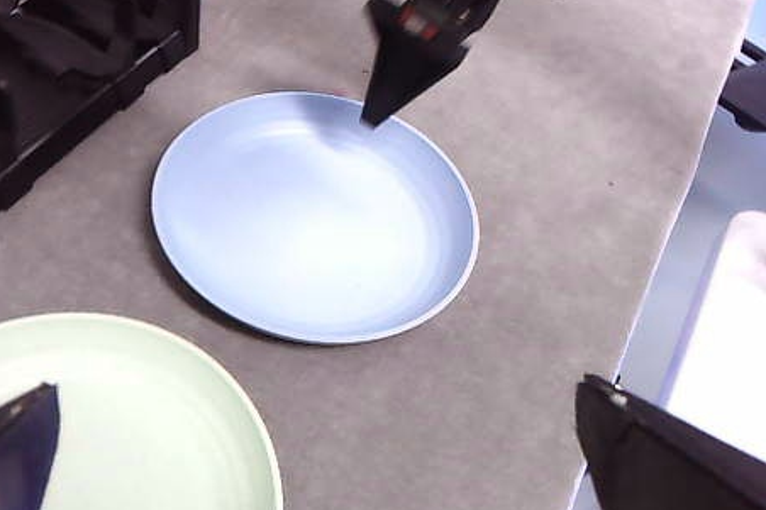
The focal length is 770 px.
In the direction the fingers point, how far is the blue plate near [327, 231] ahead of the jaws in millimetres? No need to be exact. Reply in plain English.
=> 344 mm in the pointing direction.
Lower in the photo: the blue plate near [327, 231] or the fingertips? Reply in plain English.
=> In the photo, the fingertips appear lower than the blue plate near [327, 231].
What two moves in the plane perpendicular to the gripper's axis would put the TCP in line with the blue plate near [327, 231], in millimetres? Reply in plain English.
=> Move the gripper 5 mm to the right and 87 mm down.
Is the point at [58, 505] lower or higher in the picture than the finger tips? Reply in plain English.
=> In the picture, the point at [58, 505] appears lower than the finger tips.
